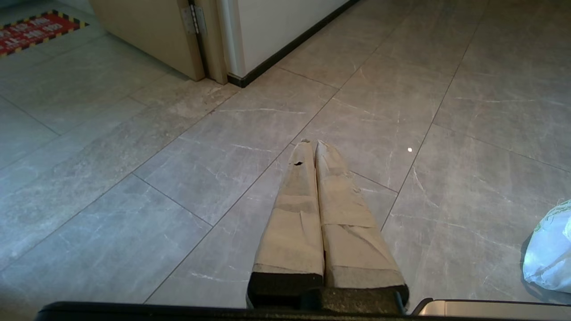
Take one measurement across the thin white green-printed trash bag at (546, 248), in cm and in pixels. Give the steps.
Actual size ~ 18.7 cm
Edges: (546, 213), (546, 289)
Size in the image = 289 - 213 = 76 px
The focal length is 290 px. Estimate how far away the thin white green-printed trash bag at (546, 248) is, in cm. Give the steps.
Depth = focal length * actual size / size in the image = 290 * 18.7 / 76 = 71.4 cm
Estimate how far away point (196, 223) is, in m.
0.840
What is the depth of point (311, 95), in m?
1.272
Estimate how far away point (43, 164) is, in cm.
99.4
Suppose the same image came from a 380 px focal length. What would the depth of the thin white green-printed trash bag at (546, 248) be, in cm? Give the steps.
Depth = focal length * actual size / size in the image = 380 * 18.7 / 76 = 93.5 cm
